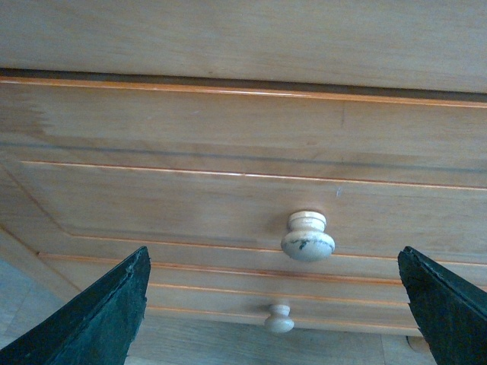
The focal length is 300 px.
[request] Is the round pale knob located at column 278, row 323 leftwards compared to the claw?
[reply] no
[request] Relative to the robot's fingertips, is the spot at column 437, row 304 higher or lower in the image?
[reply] lower
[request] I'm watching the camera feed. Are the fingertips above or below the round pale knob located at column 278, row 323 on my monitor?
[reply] above
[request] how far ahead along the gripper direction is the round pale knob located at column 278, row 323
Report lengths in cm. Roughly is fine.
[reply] around 9 cm
